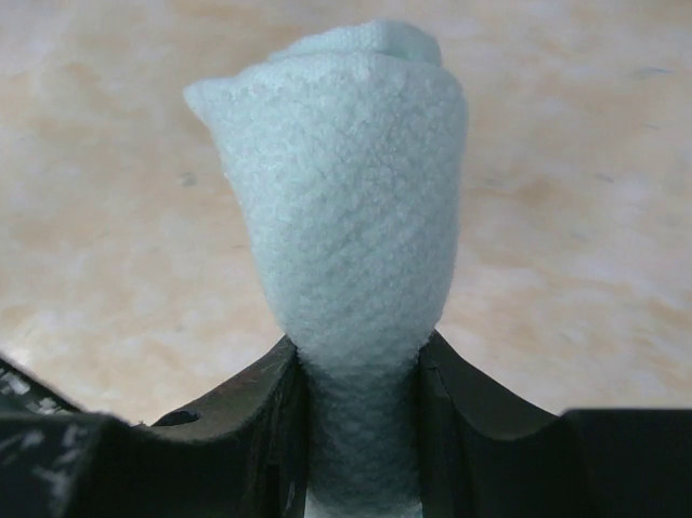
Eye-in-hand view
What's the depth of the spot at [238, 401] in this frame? 8.3 cm.
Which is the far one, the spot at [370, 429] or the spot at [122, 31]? The spot at [122, 31].
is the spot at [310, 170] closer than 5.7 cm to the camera No.
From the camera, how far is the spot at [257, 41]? 25.5 cm.
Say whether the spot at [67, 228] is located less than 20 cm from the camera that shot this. No.
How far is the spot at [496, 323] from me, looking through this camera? 27.0 cm.
